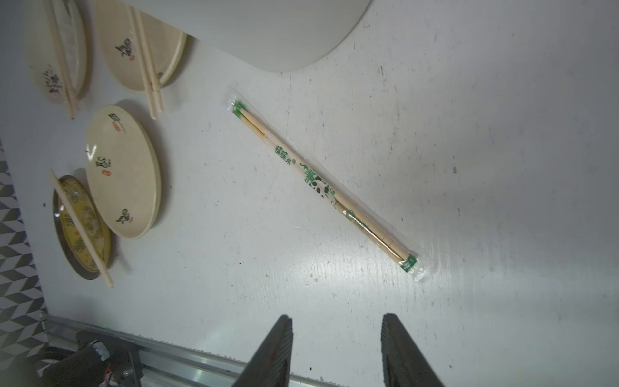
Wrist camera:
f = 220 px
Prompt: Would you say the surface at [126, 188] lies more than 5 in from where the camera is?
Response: yes

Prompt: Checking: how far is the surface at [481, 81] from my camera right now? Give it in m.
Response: 0.128

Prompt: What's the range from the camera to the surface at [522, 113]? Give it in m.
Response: 0.123

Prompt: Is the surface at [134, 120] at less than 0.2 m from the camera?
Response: no

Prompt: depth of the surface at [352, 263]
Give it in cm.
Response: 17.7

